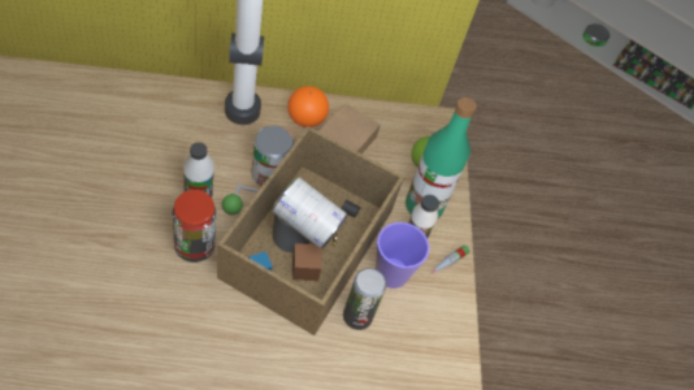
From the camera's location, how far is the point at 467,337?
4.689 ft

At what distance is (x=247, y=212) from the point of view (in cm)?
136.3

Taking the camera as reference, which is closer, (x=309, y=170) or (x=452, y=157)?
(x=452, y=157)

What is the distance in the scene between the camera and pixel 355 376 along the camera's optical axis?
1.357 meters

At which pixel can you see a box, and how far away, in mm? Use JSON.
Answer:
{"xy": [351, 129], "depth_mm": 1590}

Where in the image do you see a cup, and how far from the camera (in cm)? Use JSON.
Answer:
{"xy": [400, 251], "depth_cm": 146.9}

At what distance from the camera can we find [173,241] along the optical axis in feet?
4.728

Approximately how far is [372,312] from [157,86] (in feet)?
2.185

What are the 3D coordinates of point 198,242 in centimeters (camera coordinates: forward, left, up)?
(136.1, 25.4, -8.1)

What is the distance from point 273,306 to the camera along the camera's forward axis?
138.0 cm

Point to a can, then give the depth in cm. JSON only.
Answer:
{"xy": [309, 212], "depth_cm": 132.9}

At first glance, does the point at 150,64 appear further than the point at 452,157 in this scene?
Yes

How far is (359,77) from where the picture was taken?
1.954 metres

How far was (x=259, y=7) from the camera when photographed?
1.331 metres

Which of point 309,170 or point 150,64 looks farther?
point 150,64

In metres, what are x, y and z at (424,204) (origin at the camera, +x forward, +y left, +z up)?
(1.408, -0.132, -0.016)

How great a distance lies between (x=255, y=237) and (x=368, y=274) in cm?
26.0

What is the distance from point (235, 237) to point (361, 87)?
0.736 meters

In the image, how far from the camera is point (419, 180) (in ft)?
4.831

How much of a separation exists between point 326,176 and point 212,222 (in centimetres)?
29.5
